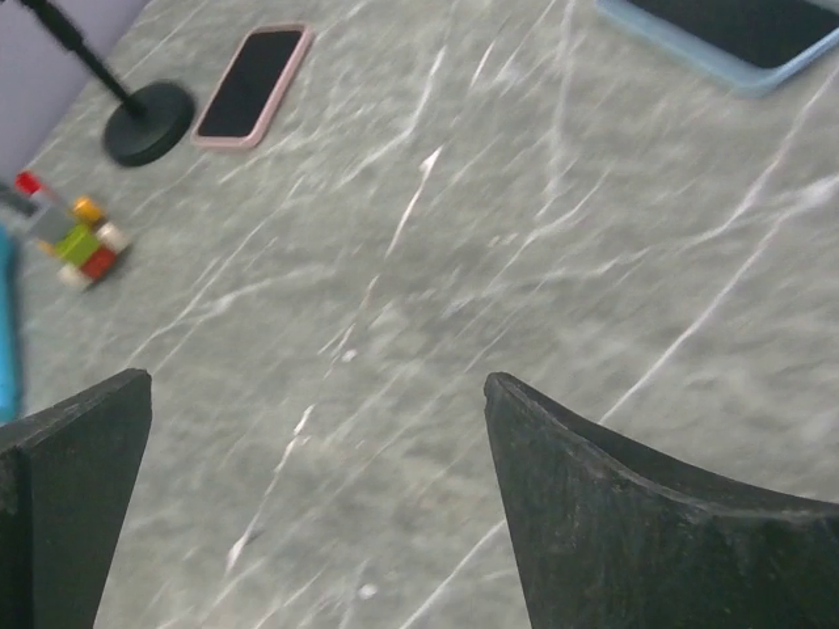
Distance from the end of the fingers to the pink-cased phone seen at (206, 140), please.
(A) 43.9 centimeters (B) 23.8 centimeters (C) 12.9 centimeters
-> A
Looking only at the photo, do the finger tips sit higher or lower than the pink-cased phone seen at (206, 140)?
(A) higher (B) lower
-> B
